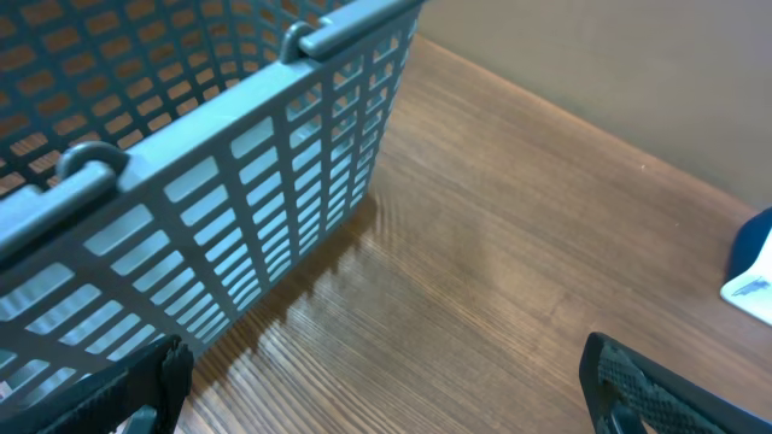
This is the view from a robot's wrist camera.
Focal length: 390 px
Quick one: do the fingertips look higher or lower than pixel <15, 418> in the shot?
Higher.
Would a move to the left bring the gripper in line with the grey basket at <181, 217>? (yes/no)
yes
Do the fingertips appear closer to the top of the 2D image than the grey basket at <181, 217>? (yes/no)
No.
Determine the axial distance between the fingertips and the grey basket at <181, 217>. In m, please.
0.099 metres.
